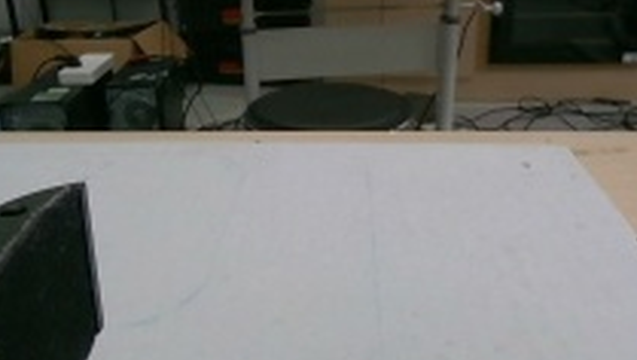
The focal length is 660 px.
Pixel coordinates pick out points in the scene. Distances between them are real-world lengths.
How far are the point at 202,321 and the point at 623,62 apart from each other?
2715mm

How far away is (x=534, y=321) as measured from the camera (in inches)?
9.90

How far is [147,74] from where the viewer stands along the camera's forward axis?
183.4 cm

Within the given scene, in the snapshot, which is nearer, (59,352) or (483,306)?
(59,352)

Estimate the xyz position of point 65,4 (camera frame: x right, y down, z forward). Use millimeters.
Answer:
(-1233, -854, 3217)

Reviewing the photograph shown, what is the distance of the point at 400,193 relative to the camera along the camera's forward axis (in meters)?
0.359

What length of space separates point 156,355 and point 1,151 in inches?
9.81

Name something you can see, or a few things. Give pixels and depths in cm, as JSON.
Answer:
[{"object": "bare mat", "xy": [382, 327], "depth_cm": 25.0}]

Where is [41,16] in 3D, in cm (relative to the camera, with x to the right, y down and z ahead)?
(-136.4, -80.2, 324.4)

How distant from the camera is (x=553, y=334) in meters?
0.245

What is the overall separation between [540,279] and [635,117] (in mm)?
2460

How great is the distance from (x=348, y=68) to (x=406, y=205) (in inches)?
64.86

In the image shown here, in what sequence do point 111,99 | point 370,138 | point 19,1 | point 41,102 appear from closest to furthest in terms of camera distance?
point 370,138 < point 41,102 < point 111,99 < point 19,1

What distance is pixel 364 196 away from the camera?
0.354 metres

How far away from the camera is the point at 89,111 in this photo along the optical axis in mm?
1681

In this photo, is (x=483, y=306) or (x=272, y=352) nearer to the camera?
(x=272, y=352)

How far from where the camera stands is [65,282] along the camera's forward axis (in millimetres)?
88

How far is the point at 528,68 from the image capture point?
2627 mm
